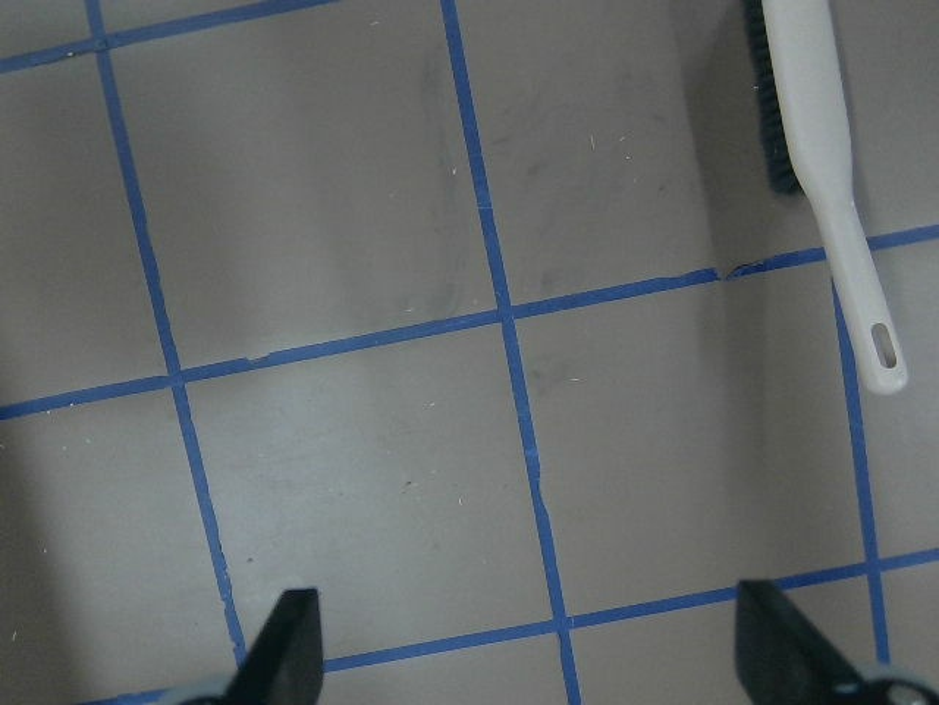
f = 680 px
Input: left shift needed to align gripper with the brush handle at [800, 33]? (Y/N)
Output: N.
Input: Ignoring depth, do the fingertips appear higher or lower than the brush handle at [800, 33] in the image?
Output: In the image, the fingertips appear lower than the brush handle at [800, 33].
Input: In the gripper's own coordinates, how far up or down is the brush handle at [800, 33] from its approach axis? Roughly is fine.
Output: Shift 9 in up.
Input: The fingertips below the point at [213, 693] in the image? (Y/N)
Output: N.
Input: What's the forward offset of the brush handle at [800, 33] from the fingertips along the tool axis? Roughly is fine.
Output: The brush handle at [800, 33]: 11 in.
